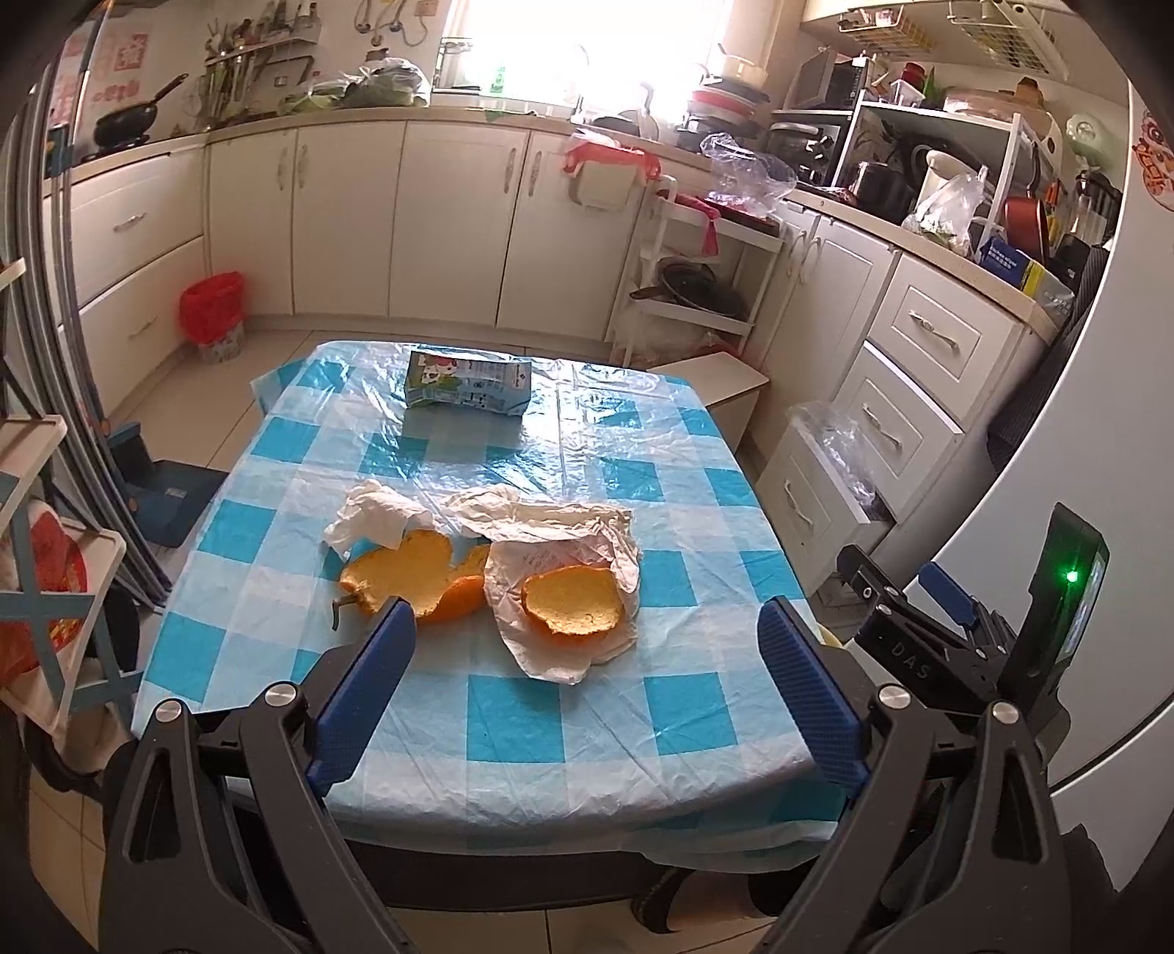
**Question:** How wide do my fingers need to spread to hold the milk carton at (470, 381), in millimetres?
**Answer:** 56

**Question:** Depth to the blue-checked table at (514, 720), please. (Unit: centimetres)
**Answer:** 23.3

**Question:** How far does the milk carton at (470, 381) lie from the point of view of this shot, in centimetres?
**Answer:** 41.5

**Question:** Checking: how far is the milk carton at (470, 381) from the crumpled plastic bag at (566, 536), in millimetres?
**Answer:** 191

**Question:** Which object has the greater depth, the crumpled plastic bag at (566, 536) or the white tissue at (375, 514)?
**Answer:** crumpled plastic bag

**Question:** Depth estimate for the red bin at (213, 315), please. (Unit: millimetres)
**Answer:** 990

